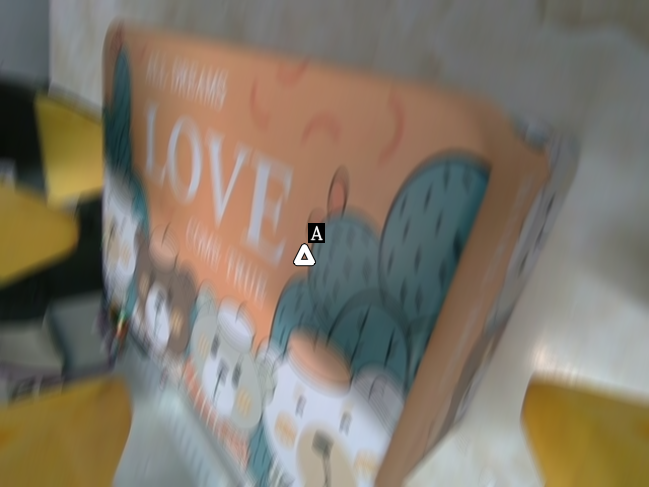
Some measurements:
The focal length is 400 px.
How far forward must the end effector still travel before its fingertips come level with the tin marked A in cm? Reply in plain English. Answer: Roughly 1.8 centimetres.
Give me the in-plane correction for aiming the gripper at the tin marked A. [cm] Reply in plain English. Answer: 0.5 centimetres to the left and 2.9 centimetres up in the tool frame.
